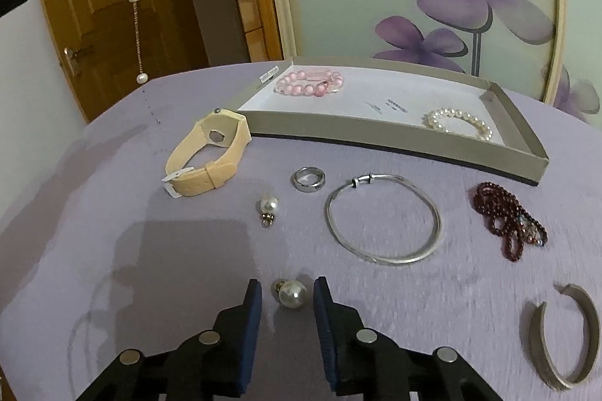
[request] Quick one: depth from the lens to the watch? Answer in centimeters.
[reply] 21.4
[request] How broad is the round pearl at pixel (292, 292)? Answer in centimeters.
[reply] 1.4
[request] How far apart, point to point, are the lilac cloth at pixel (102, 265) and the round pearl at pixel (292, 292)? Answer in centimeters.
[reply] 14.3
